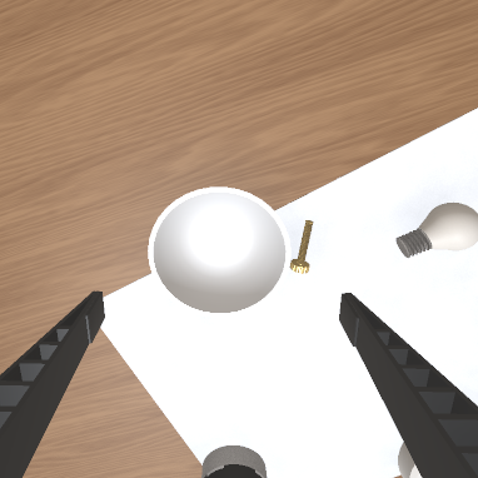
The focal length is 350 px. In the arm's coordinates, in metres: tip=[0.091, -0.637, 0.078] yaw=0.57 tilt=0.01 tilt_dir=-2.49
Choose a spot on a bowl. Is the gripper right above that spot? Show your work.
Bowl: pixel (219, 252)
Spot straight below the gripper: (221, 244)
Offset right in the picture ≈ -0.001 m
Offset up in the picture ≈ -0.005 m
Picture right, in the arm's axes = (cos(yaw), sin(yaw)) = (cos(0.57), sin(0.57)) = (0.842, 0.540)
Picture up, in the arm's axes = (-sin(yaw), cos(yaw)) = (-0.540, 0.842)
Move = offset right · picture right + offset up · picture up = -0.001 · (0.842, 0.540) + (-0.005) · (-0.540, 0.842) = (0.002, -0.005) m
New position = tip + move = (0.091, -0.637) + (0.002, -0.005) = (0.093, -0.642) m
Length of the move = √(0.002² + (-0.005)²) = 0.005 m
Lined up (within 0.02 m)? 0.005 < 0.02, so yes
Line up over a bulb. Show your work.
Bulb: pixel (443, 230)
Spot straight below the gripper: (221, 244)
Offset right in the picture ≈ 0.126 m
Offset up in the picture ≈ 0.018 m
Picture right, in the arm's axes = (cos(yaw), sin(yaw)) = (cos(0.57), sin(0.57)) = (0.842, 0.540)
Picture up, in the arm's axes = (-sin(yaw), cos(yaw)) = (-0.540, 0.842)
Move = offset right · picture right + offset up · picture up = 0.126 · (0.842, 0.540) + 0.018 · (-0.540, 0.842) = (0.096, 0.083) m
New position = tip + move = (0.091, -0.637) + (0.096, 0.083) = (0.187, -0.554) m
Length of the move = √(0.096² + 0.083²) = 0.127 m
Lined up before the move (within 0.02 m)? 0.127 ≥ 0.02, so no
